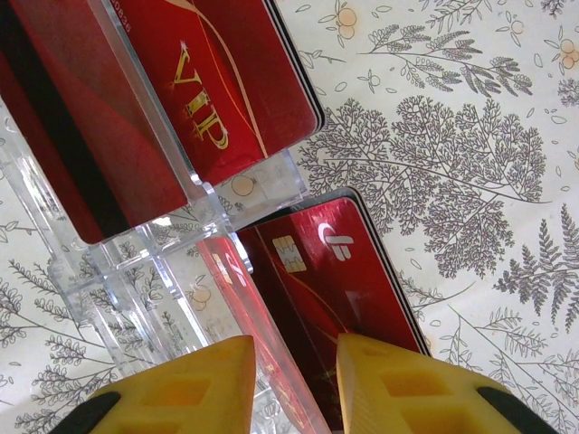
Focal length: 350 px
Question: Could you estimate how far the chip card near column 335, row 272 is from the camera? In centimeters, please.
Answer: ~9.0 cm

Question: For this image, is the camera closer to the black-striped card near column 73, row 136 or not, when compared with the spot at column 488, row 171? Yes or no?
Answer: yes

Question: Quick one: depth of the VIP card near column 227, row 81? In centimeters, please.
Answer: ~8.8 cm

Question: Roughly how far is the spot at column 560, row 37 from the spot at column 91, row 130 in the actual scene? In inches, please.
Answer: ~10.4 in

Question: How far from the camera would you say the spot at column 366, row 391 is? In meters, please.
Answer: ~0.063 m

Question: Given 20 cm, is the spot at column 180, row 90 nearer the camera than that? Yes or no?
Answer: yes

